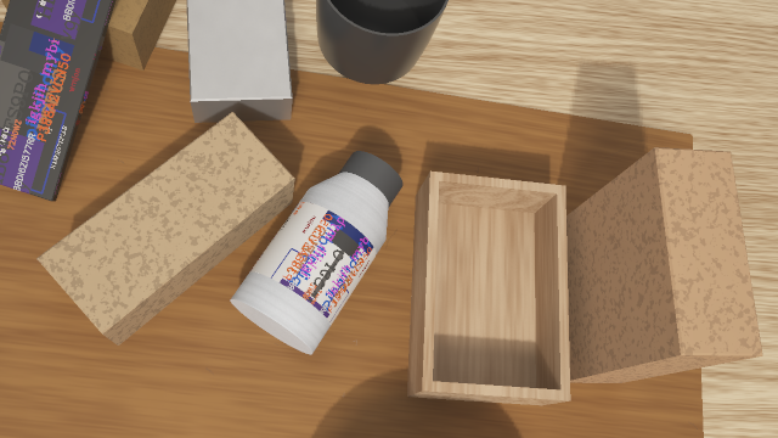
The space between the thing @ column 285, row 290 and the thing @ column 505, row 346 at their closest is 11 millimeters.
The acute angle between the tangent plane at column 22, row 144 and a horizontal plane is 24°.
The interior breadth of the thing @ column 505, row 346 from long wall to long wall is 60 millimeters.
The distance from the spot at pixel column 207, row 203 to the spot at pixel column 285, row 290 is 54 millimeters.
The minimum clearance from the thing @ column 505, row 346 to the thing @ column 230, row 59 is 78 millimeters.
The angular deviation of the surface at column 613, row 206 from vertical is 0°.
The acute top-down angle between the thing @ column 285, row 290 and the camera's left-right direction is 59°.
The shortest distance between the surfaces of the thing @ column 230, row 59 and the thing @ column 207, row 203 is 12 millimeters.
